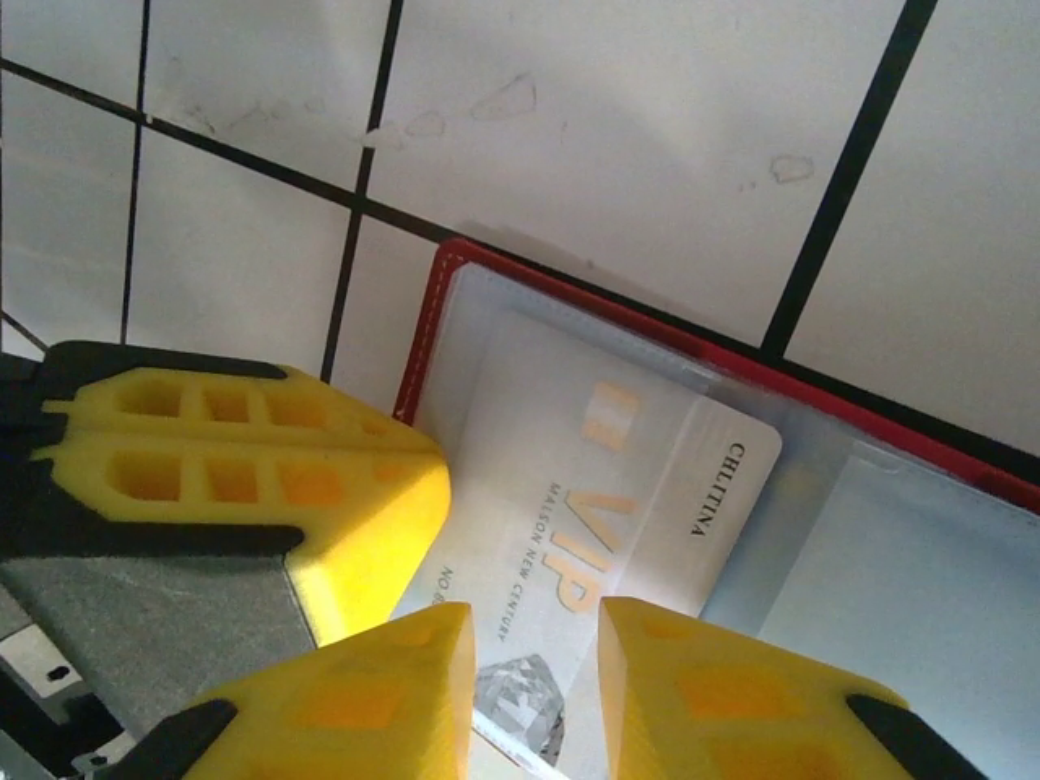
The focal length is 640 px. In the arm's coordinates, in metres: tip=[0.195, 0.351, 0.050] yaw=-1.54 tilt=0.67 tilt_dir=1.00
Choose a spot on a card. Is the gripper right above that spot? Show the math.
Card: pixel (602, 488)
Spot straight below the gripper: (611, 576)
Gap right in the image ~ -0.002 m
Gap up in the image ~ 0.016 m
Image right, in the arm's axes = (cos(yaw), sin(yaw)) = (cos(-1.54), sin(-1.54)) = (0.031, -1.000)
Image up, in the arm's axes = (-sin(yaw), cos(yaw)) = (1.000, 0.031)
Move = gap right * image right + gap up * image up = -0.002 * (0.031, -1.000) + 0.016 * (1.000, 0.031) = (0.016, 0.002) m
New position = tip + move = (0.195, 0.351) + (0.016, 0.002) = (0.211, 0.353) m
Distance to move = sqrt(0.016**2 + 0.002**2) = 0.016 m
Lined up (within 0.02 m)? 0.016 < 0.02, so yes
